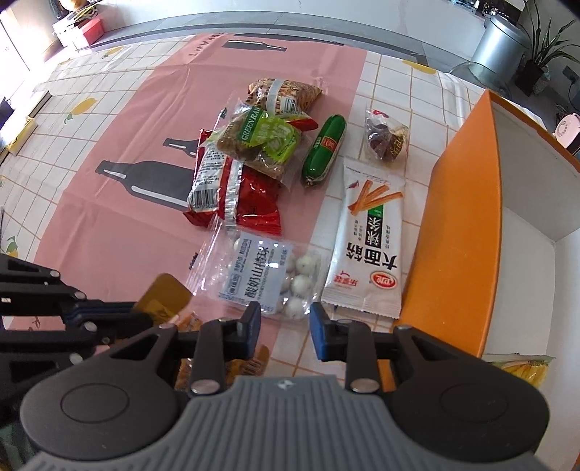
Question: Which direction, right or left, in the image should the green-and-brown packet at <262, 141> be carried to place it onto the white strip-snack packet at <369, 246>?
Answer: right

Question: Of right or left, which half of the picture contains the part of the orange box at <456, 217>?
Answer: right

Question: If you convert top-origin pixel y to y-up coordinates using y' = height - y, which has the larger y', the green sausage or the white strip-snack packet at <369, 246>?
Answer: the green sausage

